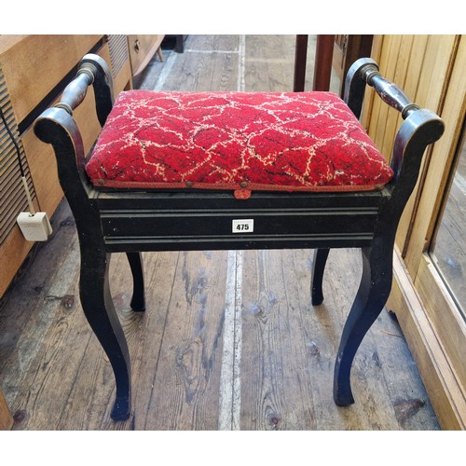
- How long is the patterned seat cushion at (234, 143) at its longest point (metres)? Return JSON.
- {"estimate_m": 0.418}
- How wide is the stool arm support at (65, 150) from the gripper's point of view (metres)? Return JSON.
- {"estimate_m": 0.042}
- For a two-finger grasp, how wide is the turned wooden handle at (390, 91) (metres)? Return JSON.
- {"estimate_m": 0.033}
